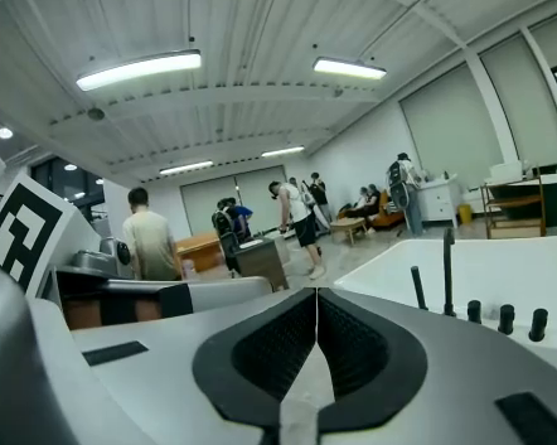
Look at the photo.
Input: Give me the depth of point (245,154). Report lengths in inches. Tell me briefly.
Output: In camera coordinates, point (245,154) has a depth of 192.4 inches.
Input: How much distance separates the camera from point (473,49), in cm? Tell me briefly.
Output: Point (473,49) lies at roughly 112.1 centimetres from the camera.
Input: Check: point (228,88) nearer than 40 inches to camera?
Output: no
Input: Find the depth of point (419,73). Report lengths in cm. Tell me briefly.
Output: Relative to the camera, point (419,73) sits at a depth of 195.5 centimetres.
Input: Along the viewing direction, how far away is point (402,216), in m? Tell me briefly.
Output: Point (402,216) has a depth from the camera of 3.337 metres.
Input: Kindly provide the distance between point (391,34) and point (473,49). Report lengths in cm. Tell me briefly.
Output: Point (473,49) lies at a distance from point (391,34) of about 142.8 centimetres.
